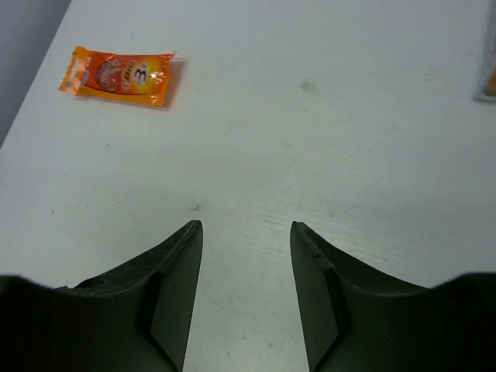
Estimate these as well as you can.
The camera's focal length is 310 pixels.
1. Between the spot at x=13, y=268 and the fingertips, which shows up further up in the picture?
the fingertips
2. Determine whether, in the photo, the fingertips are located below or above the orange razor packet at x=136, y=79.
below
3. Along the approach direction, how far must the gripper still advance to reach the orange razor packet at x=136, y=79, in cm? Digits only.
26.7
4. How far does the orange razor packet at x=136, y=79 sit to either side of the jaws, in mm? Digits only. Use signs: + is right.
-135
